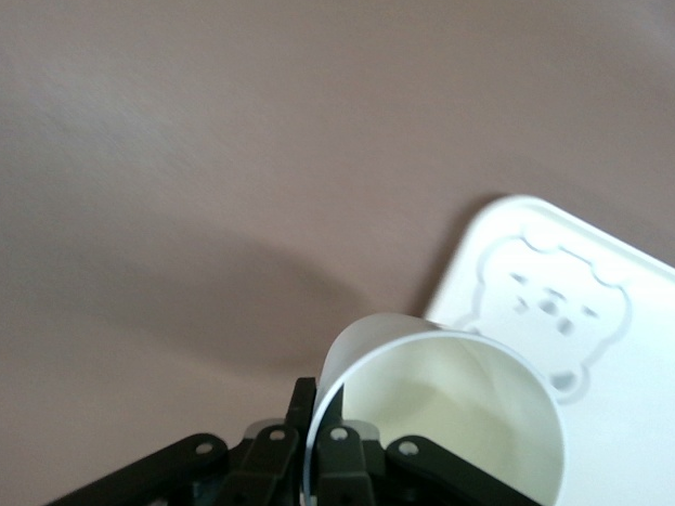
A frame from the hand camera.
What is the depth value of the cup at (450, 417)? 7.5 in
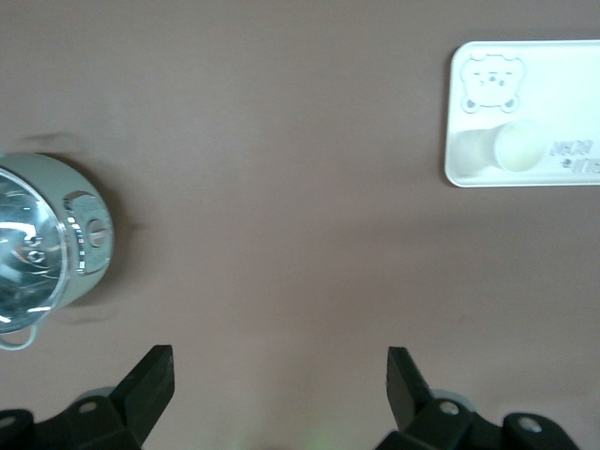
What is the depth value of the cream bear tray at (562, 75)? 22.4 in
